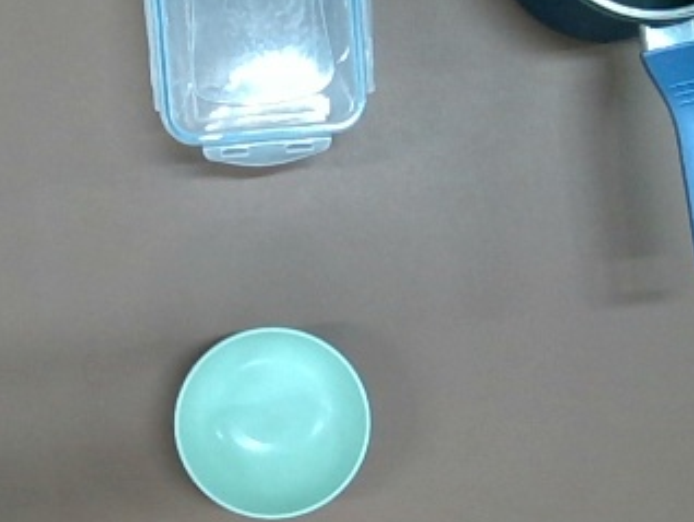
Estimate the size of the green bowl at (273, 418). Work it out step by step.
Actual size: about 13.8 cm
Edges: (175, 423), (369, 423)
Size in pixels = 369 - 175 = 194 px
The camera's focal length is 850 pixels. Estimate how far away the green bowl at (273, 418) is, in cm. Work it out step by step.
Distance = focal length * actual size / size in pixels = 850 * 13.8 / 194 = 60.5 cm
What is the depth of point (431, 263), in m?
0.618
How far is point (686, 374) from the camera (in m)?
0.626
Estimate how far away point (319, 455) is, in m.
0.617
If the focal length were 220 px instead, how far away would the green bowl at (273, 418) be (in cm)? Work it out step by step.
Distance = focal length * actual size / size in pixels = 220 * 13.8 / 194 = 15.6 cm
